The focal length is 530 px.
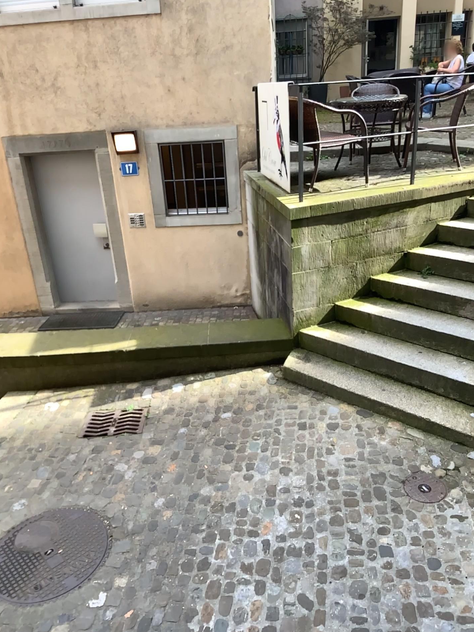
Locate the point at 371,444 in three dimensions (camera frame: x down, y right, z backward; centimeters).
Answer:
(90, 95, -377)

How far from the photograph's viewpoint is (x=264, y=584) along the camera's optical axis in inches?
111

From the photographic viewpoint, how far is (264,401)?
444cm

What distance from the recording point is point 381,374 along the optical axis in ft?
14.3

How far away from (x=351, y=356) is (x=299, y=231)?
115cm

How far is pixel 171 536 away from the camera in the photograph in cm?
320

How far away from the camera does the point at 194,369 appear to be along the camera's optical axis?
494cm

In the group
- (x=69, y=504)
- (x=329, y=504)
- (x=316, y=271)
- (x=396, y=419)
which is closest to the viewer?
(x=329, y=504)

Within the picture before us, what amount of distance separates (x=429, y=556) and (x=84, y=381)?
3.26 metres

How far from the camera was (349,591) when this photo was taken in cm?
273

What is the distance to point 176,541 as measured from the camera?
3.16 metres

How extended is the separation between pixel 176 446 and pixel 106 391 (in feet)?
3.72

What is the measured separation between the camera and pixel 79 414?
4.53 metres

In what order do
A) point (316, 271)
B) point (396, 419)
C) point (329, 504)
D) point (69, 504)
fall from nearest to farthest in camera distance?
point (329, 504)
point (69, 504)
point (396, 419)
point (316, 271)

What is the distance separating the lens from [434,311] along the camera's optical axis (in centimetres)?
453

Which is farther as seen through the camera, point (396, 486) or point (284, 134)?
point (284, 134)

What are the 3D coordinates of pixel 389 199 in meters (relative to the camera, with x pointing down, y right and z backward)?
(-1.03, 1.34, -4.70)

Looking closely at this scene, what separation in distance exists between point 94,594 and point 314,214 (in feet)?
10.5

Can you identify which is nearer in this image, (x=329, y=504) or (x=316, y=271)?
(x=329, y=504)

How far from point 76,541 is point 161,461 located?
32.7 inches

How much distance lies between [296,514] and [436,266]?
2682mm

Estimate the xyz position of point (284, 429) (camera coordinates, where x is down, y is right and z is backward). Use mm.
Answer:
(861, 360, -4073)
